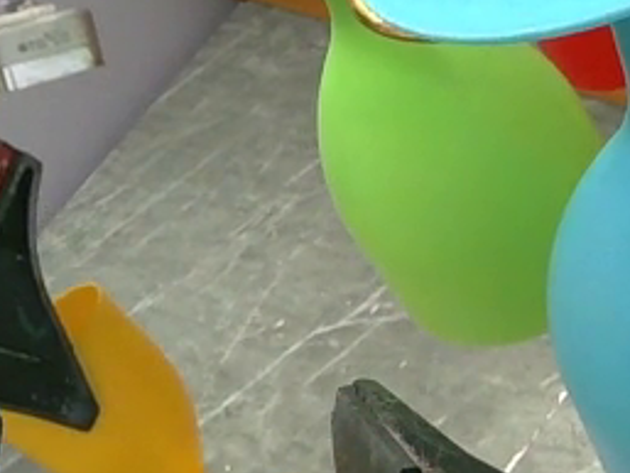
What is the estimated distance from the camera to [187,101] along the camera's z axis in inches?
33.47

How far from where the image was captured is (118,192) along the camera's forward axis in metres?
0.814

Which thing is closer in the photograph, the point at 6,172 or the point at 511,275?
the point at 511,275

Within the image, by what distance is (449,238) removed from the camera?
28.2 centimetres

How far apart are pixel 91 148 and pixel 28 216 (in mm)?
521

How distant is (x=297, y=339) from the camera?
60.7 cm

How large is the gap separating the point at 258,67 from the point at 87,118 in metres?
0.164

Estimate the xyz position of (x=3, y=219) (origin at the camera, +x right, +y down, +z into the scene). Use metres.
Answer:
(-0.117, -0.007, 0.353)

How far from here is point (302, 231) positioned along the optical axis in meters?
0.667

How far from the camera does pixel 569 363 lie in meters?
0.223

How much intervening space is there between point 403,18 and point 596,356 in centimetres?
10.0

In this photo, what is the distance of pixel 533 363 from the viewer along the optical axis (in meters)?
0.514

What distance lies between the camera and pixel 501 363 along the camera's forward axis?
1.716ft

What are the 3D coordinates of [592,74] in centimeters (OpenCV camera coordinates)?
(10.2, -6.0, 37.4)

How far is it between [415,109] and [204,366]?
15.76 inches

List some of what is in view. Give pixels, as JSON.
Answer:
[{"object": "green glass", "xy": [442, 189]}]

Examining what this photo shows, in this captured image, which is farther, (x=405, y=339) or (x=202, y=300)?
(x=202, y=300)

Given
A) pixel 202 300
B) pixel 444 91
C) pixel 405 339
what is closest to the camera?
pixel 444 91
